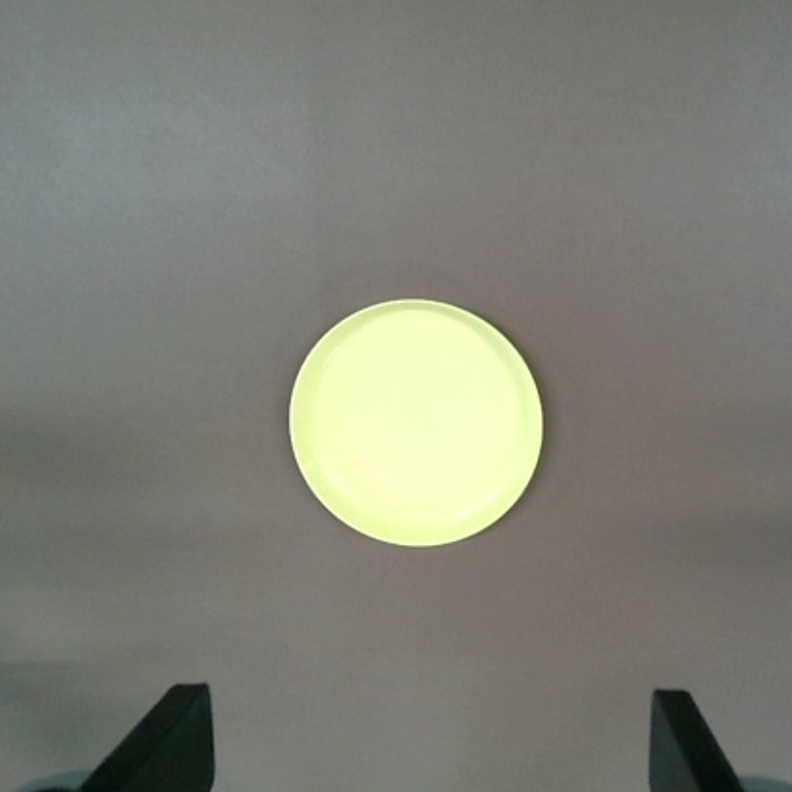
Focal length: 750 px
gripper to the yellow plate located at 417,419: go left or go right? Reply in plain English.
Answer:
Measured against the claw, the yellow plate located at 417,419 lies left.
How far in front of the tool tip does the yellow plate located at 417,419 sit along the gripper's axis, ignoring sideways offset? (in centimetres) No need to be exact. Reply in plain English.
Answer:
The along-axis distance from the fingertips to the yellow plate located at 417,419 works out to 40 cm.
